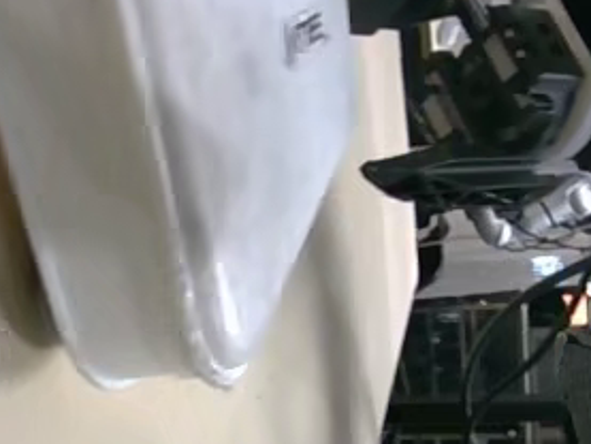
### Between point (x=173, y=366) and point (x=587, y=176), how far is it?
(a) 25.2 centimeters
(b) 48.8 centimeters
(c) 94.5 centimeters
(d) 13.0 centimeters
a

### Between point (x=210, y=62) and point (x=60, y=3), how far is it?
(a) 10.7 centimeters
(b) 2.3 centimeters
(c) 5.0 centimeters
b

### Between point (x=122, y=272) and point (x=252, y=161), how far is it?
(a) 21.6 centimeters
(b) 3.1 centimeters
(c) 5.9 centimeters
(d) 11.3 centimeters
b

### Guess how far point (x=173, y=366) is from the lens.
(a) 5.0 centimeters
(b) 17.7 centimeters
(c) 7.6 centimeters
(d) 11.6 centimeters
d

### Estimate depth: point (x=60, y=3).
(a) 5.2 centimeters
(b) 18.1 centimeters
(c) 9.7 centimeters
c

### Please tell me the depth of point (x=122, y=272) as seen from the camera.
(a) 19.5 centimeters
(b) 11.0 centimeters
b

